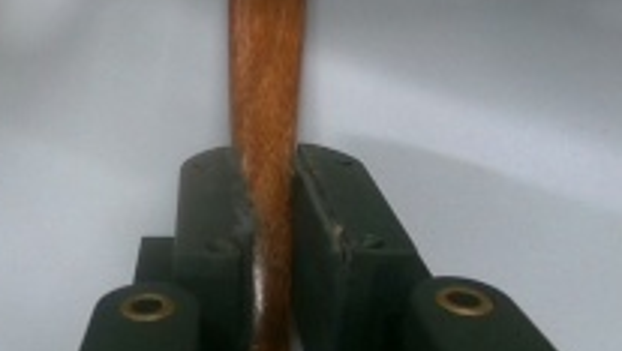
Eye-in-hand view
Where in the image do you see the slim dark-brown wooden spoon handle, and how far from the camera (in centimeters)? Answer "NOT_FOUND" if you can't see it.
Answer:
(x=268, y=19), 11.8 cm
